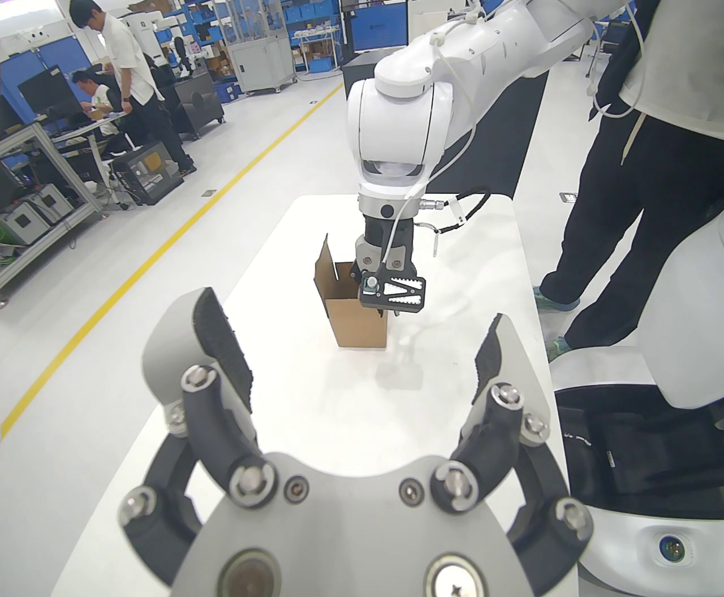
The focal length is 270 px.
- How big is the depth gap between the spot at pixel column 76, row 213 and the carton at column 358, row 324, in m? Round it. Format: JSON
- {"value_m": 1.8}
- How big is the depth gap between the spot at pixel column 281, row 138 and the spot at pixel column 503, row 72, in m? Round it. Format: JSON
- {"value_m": 2.9}
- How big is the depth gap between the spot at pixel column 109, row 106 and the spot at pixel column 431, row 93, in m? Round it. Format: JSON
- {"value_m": 2.4}
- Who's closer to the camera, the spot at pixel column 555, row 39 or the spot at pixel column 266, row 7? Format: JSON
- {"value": "spot at pixel column 555, row 39"}
